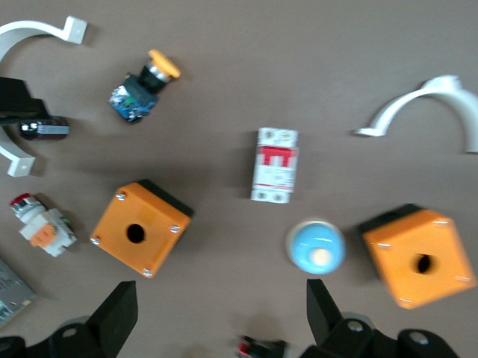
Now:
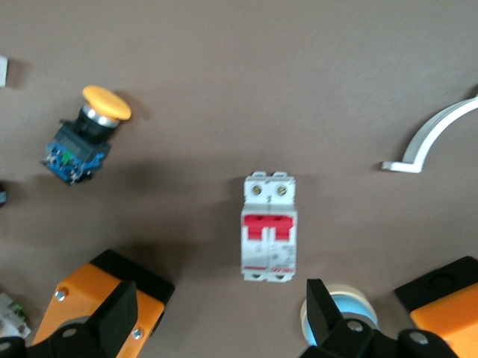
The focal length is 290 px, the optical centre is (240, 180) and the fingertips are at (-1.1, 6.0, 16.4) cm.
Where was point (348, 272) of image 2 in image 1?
[325, 210]
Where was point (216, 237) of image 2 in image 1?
[232, 175]
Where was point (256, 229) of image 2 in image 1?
[267, 157]
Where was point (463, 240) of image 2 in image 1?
[406, 192]
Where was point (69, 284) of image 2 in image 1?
[127, 190]
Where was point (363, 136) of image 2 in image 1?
[344, 109]
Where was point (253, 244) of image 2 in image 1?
[263, 167]
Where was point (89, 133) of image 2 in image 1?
[149, 84]
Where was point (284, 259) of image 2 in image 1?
[285, 180]
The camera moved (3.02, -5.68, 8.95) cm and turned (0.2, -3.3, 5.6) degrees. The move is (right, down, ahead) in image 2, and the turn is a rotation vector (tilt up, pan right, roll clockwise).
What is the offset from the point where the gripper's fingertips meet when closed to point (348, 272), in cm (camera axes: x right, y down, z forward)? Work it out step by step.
In image 1: (325, 210)
Lens distortion: small
With the camera's turn undone = (325, 210) rotated by (-0.2, 3.3, -5.6) degrees = (346, 202)
Parallax in y = 202 - 272 = -70 px
Pixels from centre = 202 - 180 = 22 px
Depth = (focal length · move down - pixels from centre · move ahead) / parallax = (290 · (-5.68) - 22 · 8.95) / (-70) = (-1647.2 - 196.9) / (-70) = -1844.1 / (-70) = 26.3 cm
Right of the camera = (x - centre x) · depth / focal length = (348 - 240) · 26.3 / 290 = 9.8 cm
Down from the camera = (y - centre y) · depth / focal length = (272 - 180) · 26.3 / 290 = 8.3 cm
Offset = (right, down, depth) - fingertips = (9.8, 8.3, 26.3) - (-1.1, 6.0, 16.4) = (10.9, 2.3, 9.9) cm
Would closing now pinch that exact spot? no
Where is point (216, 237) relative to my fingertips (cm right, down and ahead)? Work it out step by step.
In image 1: (232, 175)
Lens distortion: small
With the camera's turn undone = (232, 175) rotated by (-0.2, 3.3, -5.6) degrees = (248, 176)
Parallax in y = 176 - 237 = -61 px
Pixels from centre = 176 - 180 = -4 px
Depth = (focal length · move down - pixels from centre · move ahead) / parallax = (290 · (-5.68) - (-4) · 8.95) / (-61) = (-1647.2 - (-35.8)) / (-61) = -1611.4 / (-61) = 26.4 cm
Right of the camera = (x - centre x) · depth / focal length = (216 - 240) · 26.4 / 290 = -2.2 cm
Down from the camera = (y - centre y) · depth / focal length = (237 - 180) · 26.4 / 290 = 5.2 cm
Offset = (right, down, depth) - fingertips = (-2.2, 5.2, 26.4) - (-1.1, 6.0, 16.4) = (-1.1, -0.8, 10.0) cm
Would closing now pinch that exact spot? no
